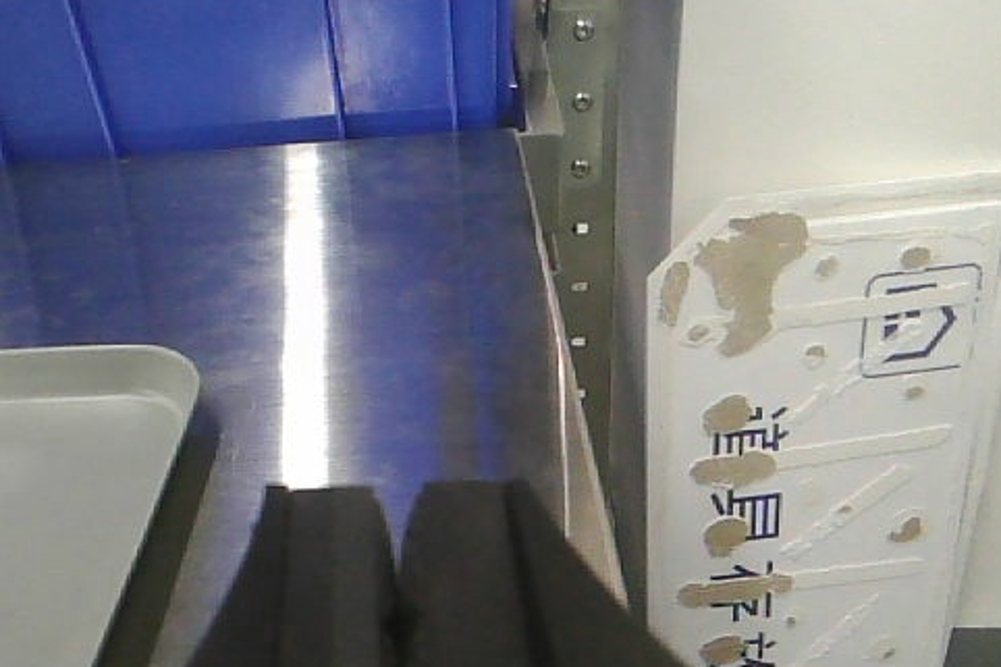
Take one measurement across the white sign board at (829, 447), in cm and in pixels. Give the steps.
Actual size ≈ 31.2 cm
Opposite edges: (649, 410), (980, 479)
Size in the image = √((980 - 649)² + (479 - 410)²) = 338 px
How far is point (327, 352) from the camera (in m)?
0.393
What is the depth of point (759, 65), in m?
0.758
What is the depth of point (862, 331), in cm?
85.2
